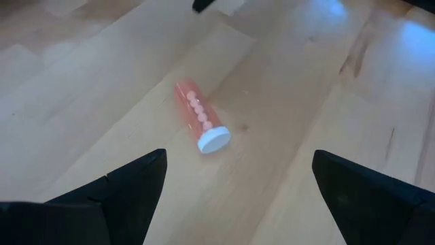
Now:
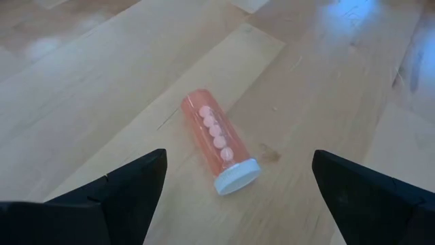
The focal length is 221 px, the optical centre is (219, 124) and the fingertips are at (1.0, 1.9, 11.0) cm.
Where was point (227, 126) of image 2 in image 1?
[207, 106]
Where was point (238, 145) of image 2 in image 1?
[215, 118]
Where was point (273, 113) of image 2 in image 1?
[244, 96]
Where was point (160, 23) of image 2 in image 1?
[153, 26]
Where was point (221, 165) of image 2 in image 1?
[202, 132]
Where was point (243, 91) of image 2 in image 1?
[221, 79]
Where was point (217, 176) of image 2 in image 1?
[199, 139]
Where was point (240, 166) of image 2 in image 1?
[216, 132]
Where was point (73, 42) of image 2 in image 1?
[84, 44]
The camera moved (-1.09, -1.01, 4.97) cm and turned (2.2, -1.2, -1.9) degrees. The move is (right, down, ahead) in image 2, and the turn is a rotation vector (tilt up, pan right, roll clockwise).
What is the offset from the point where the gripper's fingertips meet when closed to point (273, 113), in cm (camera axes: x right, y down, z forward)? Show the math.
Match in image 1: (244, 96)
Lens distortion: small
Corrected for the turn = (244, 96) rotated by (-2.2, 1.2, 1.9) degrees = (249, 105)
Disparity in x = 249 - 273 = -24 px
Pixels from centre = 249 - 219 = 30 px
Depth = (focal length × move right - pixels from centre × move ahead) / disparity = (221 × (-1.09) - 30 × 4.97) / (-24) = (-240.89 - 149.1) / (-24) = -389.99 / (-24) = 16.2 cm
Right of the camera = (x - centre x) × depth / focal length = (273 - 219) × 16.2 / 221 = 4.0 cm
Down from the camera = (y - centre y) × depth / focal length = (113 - 124) × 16.2 / 221 = -0.8 cm
From the fingertips = (right, down, depth) - fingertips = (4.0, -0.8, 16.2) - (1.0, 1.9, 11.0) = (3.0, -2.7, 5.2) cm
If I closed now, would that point be between the fingertips? no
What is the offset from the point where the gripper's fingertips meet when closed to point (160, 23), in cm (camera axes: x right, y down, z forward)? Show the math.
Match in image 1: (153, 26)
Lens distortion: small, but there's too little parallax to triangulate reliably
Depth by eye ≈ 20.2 cm
Right of the camera = (x - centre x) × depth / focal length = (160 - 219) × 20.2 / 221 = -5.4 cm
Down from the camera = (y - centre y) × depth / focal length = (23 - 124) × 20.2 / 221 = -9.2 cm
From the fingertips = (right, down, depth) - fingertips = (-5.4, -9.2, 20.2) - (1.0, 1.9, 11.0) = (-6.4, -11.1, 9.2) cm
If I closed now, would that point be between the fingertips? no
